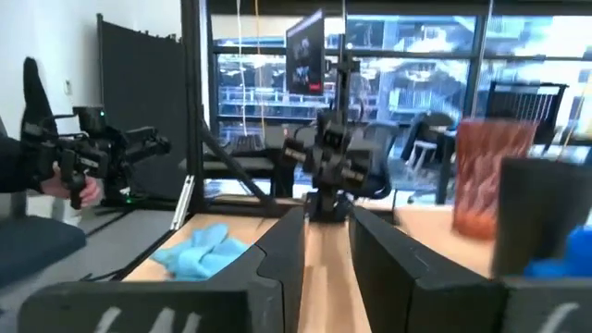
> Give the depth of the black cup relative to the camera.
About 0.261 m.
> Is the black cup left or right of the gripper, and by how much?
0.203 m right, more or less.
